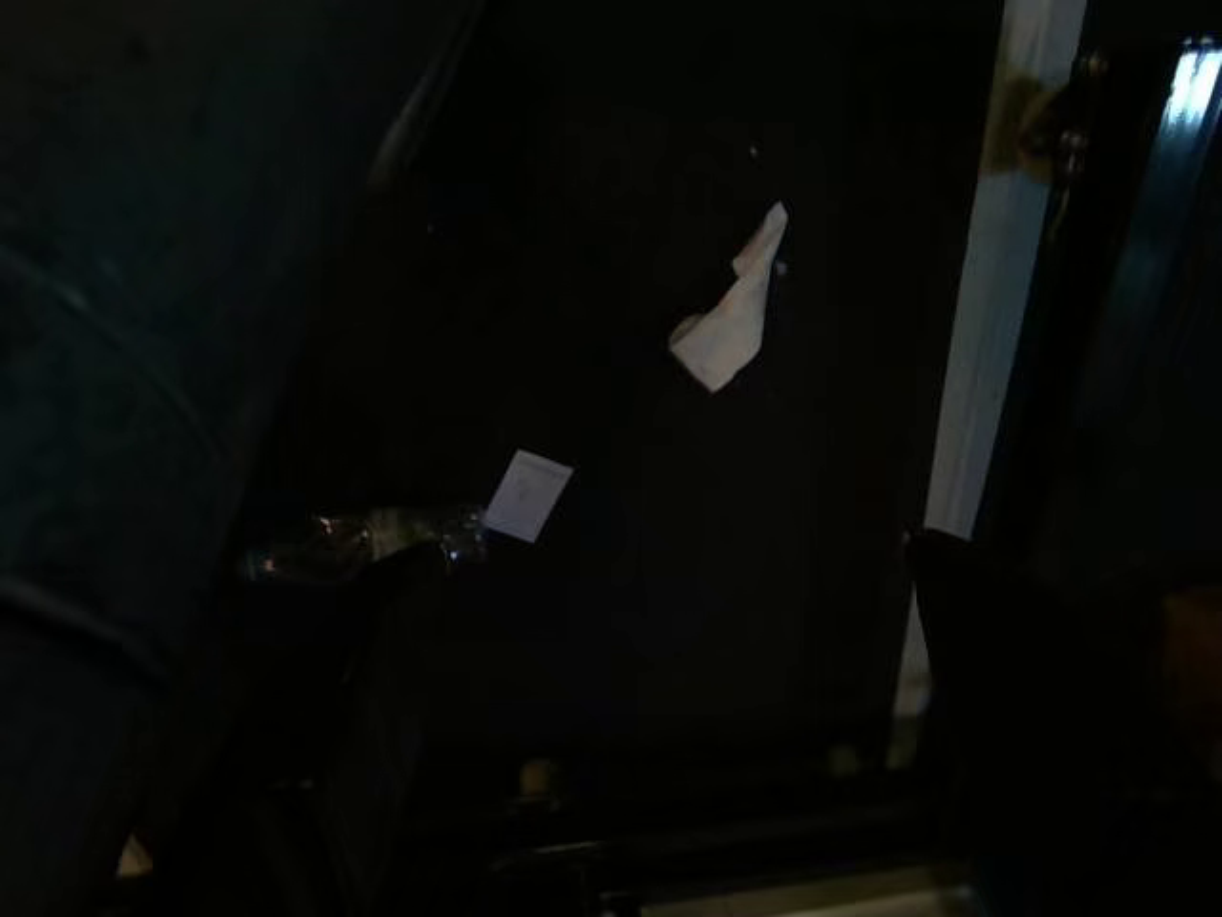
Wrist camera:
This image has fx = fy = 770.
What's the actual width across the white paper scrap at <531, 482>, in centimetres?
My estimate is 5.1 cm.
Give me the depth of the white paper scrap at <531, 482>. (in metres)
That's 0.658 m.
